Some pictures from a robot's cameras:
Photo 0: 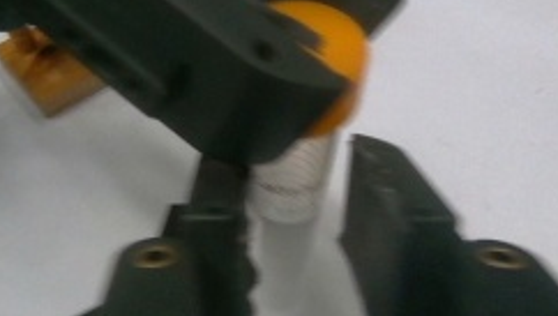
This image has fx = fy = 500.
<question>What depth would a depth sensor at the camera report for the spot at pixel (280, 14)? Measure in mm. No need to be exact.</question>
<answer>69</answer>
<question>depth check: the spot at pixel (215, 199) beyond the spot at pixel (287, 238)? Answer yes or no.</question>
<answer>No</answer>
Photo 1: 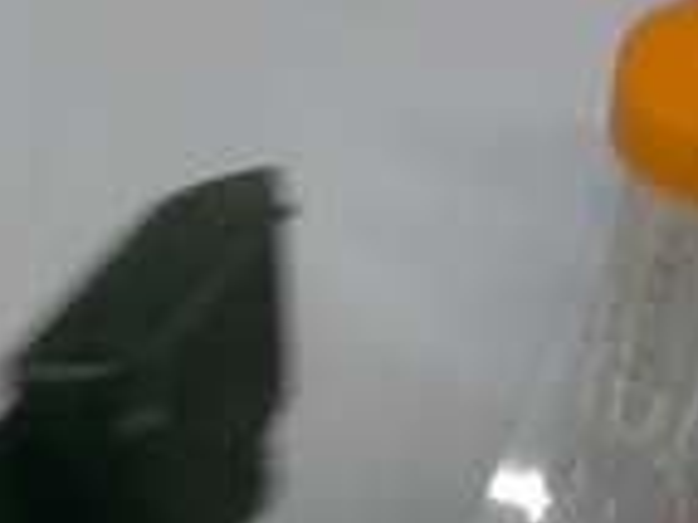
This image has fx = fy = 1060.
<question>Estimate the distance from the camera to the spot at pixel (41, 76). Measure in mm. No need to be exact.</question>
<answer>283</answer>
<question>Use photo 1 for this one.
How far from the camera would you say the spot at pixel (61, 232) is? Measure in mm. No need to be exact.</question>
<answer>253</answer>
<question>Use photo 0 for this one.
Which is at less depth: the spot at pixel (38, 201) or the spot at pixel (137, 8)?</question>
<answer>spot at pixel (137, 8)</answer>
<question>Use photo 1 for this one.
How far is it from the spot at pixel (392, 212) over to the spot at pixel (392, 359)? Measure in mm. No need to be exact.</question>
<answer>38</answer>
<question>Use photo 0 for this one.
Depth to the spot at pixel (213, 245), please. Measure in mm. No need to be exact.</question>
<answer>75</answer>
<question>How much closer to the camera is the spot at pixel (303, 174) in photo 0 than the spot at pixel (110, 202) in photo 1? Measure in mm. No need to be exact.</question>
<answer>174</answer>
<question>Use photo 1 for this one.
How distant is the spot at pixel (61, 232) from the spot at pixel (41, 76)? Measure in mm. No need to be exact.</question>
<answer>52</answer>
